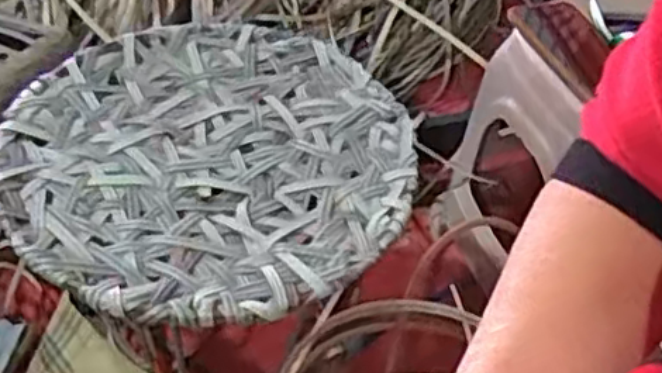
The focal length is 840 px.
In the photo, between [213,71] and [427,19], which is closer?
[213,71]

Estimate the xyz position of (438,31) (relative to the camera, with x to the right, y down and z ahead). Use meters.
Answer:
(0.149, -0.214, 1.163)

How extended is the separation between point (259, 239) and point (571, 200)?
0.34 m

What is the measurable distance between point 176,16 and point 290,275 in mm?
546

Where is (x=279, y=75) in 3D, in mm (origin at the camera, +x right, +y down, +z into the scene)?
(-49, -106, 805)

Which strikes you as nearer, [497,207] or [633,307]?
[633,307]

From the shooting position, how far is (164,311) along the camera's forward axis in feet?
1.98

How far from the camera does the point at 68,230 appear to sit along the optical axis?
0.66m

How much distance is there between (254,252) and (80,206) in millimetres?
146

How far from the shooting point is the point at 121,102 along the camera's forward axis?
0.77 metres

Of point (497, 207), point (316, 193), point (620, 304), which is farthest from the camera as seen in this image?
point (497, 207)

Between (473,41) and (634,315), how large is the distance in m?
0.89

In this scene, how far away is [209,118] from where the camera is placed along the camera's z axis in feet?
2.48

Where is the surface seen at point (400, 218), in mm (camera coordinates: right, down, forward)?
(57, 26, 682)

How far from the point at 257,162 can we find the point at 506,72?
11.74 inches

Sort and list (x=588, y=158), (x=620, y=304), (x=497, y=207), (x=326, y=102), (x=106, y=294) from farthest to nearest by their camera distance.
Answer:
1. (x=497, y=207)
2. (x=326, y=102)
3. (x=106, y=294)
4. (x=588, y=158)
5. (x=620, y=304)

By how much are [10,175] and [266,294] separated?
238mm

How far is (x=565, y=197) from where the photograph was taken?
36.9 cm

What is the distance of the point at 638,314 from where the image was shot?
351mm

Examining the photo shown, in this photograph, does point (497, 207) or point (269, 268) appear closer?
point (269, 268)

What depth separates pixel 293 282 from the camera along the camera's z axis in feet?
2.06

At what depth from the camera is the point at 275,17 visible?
3.588 feet

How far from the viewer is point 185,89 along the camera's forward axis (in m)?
0.78
